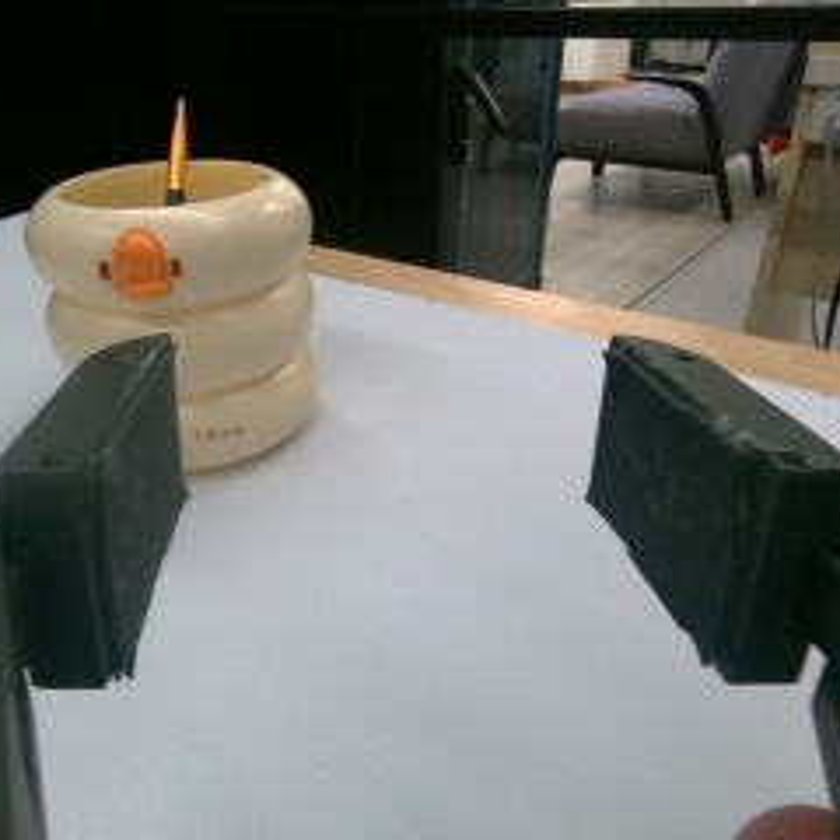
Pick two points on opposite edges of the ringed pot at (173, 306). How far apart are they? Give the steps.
Physical span ≈ 9.6 cm
Opposite edges: (46, 321), (309, 309)
Span in the image = sqrt((309 - 46)^2 + (321 - 309)^2) = 263 px
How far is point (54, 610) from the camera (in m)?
0.080
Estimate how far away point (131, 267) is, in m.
0.239
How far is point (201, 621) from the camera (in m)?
0.218
